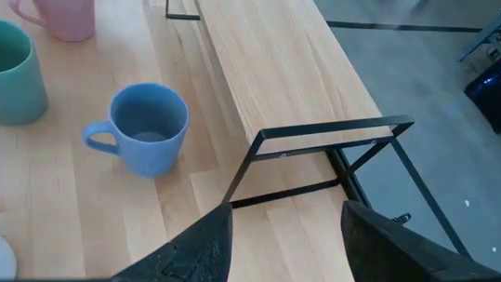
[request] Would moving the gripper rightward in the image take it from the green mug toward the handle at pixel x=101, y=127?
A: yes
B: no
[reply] A
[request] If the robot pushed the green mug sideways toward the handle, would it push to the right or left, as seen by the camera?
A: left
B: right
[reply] B
